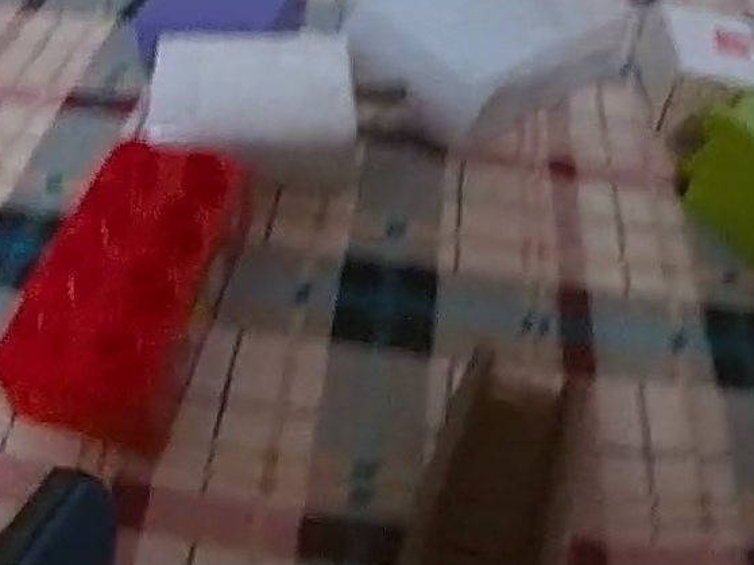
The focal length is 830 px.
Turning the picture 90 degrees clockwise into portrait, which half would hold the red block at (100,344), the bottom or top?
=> top
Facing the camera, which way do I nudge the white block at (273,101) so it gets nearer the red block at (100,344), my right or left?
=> right
